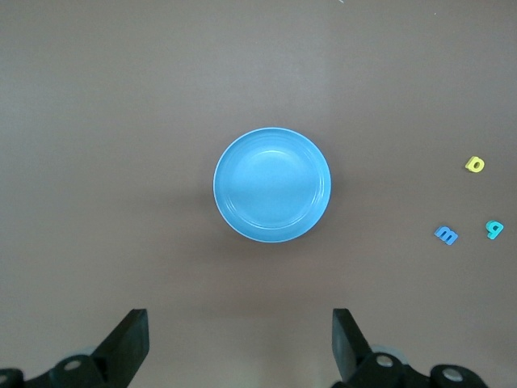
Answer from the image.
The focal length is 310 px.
Compute the depth of the blue plate at pixel x=271, y=185 in camera coordinates.
Answer:
54.3 centimetres
Where's the blue plate at pixel x=271, y=185 relative to the claw, left or right?
Answer:
right
Vertically, in the gripper's view, how far is the blue plate at pixel x=271, y=185 from the jaws' center line?
Answer:
up 4.9 centimetres
